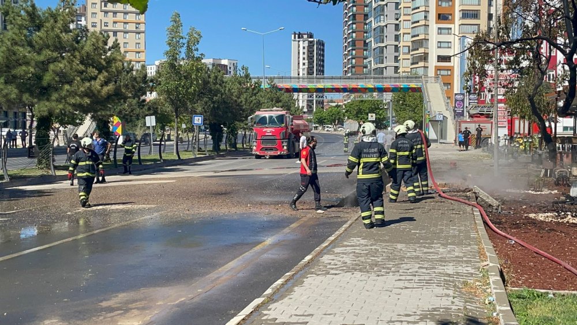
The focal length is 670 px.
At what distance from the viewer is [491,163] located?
3244 centimetres

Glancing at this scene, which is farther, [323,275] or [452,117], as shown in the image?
[452,117]

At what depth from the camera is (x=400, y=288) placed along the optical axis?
22.3ft

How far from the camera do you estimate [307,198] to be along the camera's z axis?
1706 centimetres

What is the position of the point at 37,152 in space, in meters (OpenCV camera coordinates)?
(-9.89, -0.41, 26.34)

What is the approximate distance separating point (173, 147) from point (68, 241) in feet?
151

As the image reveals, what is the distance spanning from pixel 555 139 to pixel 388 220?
19.6 m

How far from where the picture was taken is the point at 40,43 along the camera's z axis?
27000mm

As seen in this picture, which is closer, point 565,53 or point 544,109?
point 565,53

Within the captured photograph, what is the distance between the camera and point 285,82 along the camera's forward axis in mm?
79750

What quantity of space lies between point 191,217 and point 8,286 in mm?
6024

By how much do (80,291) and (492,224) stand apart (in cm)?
741

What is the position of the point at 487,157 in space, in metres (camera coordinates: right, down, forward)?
(11.38, -0.26, 38.12)

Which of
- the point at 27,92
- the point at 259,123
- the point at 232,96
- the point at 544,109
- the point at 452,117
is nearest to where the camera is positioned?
the point at 27,92

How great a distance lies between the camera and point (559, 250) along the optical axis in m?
9.65

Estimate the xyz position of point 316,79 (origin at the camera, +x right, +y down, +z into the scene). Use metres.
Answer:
(3.28, -9.67, 78.31)

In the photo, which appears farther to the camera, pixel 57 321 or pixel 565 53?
pixel 565 53

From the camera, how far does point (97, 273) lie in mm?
8242

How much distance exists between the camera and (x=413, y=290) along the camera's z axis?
22.1ft

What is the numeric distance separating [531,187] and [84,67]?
17.8 meters

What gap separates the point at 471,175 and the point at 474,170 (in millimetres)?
4088

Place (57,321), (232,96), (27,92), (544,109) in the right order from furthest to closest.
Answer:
(232,96) > (544,109) > (27,92) > (57,321)

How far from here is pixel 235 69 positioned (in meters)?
68.5
